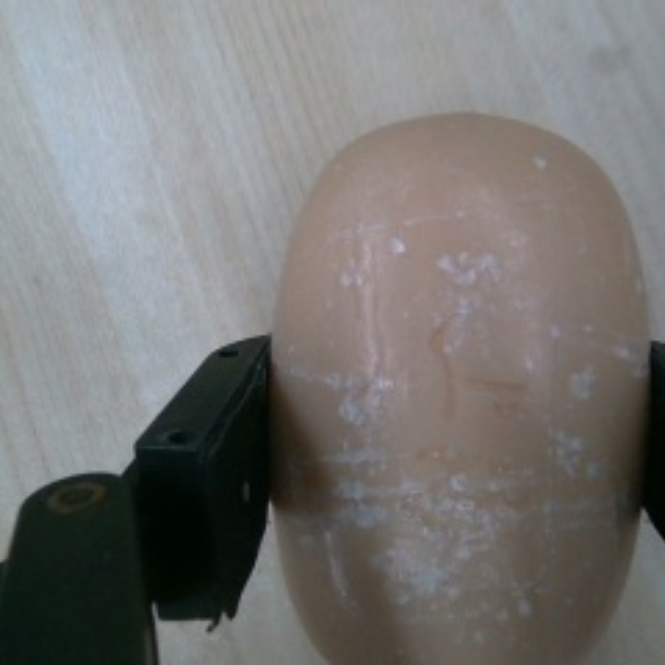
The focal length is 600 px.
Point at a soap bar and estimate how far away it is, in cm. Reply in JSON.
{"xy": [461, 339], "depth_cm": 7.3}
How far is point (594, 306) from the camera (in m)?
0.08
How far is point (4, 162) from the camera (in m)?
0.12
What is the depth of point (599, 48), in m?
0.12
